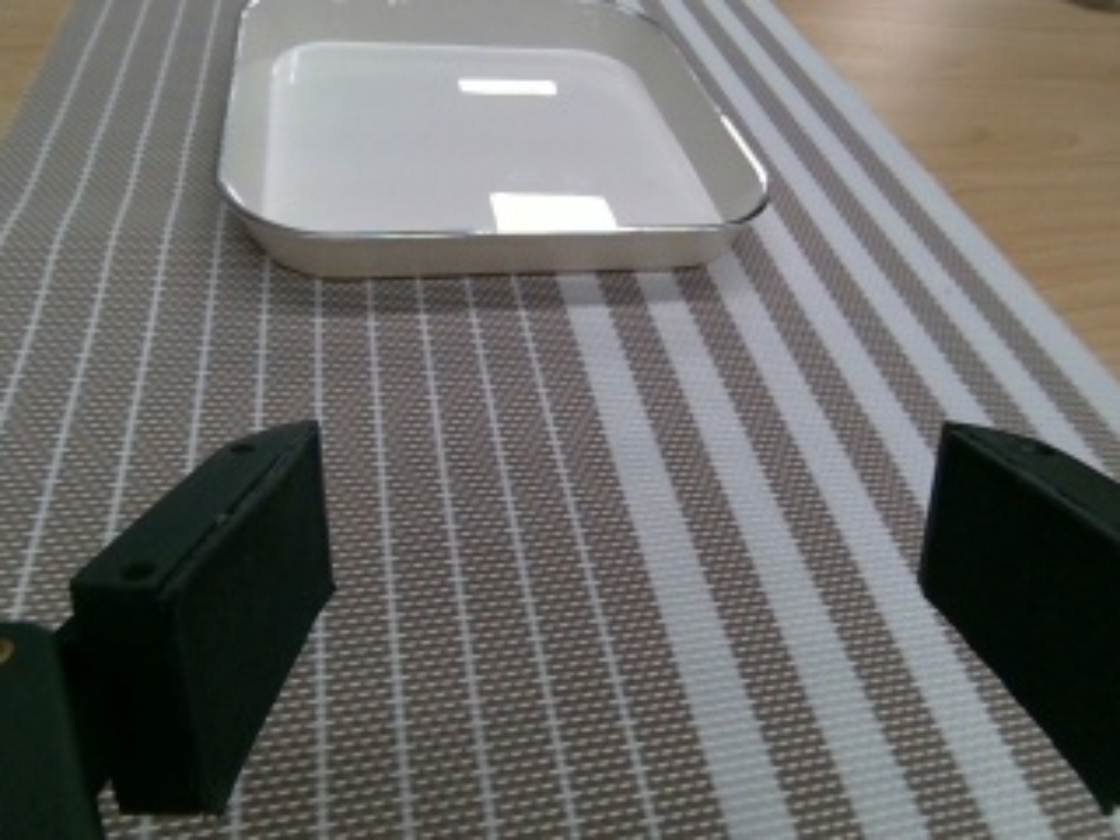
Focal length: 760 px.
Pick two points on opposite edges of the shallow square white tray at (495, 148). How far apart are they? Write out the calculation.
True span ≈ 15.1 cm
Opposite edges: (225, 138), (743, 138)
Span in the image = 743 - 225 = 518 px
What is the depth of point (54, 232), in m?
0.193
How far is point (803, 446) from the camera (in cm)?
18.0
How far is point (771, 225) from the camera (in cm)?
24.0
